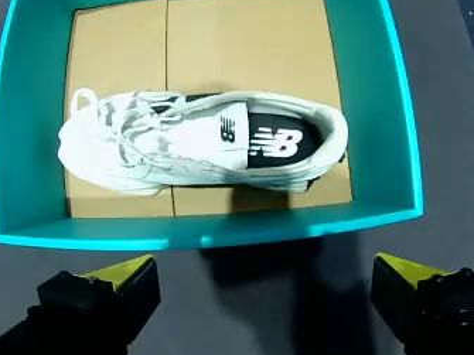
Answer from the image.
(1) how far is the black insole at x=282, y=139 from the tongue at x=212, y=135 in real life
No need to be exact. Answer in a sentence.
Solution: The 3D distance between the tongue at x=212, y=135 and the black insole at x=282, y=139 comes to 81 mm.
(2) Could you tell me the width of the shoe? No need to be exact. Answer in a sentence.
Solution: The real width of the shoe is roughly 74 mm.
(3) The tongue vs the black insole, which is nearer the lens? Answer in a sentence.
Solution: In this photo, of the tongue and the black insole, the one closer to the camera is the tongue.
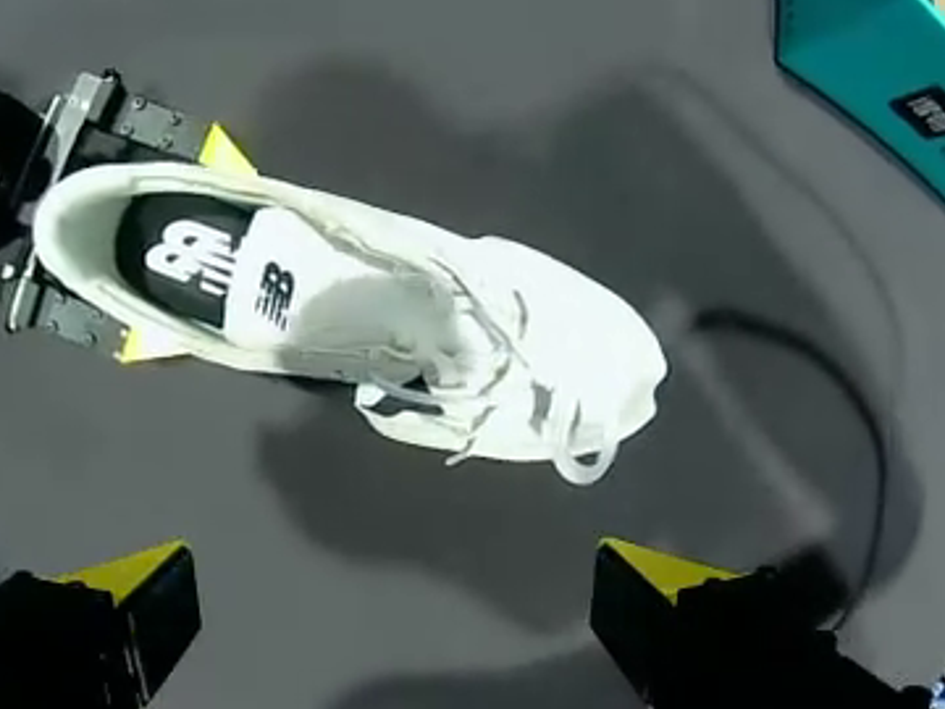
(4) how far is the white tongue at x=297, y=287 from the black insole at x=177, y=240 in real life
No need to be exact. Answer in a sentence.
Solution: The 3D distance between the black insole at x=177, y=240 and the white tongue at x=297, y=287 comes to 92 mm.
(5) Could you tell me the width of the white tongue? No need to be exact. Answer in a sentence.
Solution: The real width of the white tongue is roughly 40 mm.
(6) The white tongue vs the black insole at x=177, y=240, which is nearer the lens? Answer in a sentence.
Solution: In this photo, of the white tongue and the black insole at x=177, y=240, the one closer to the camera is the white tongue.
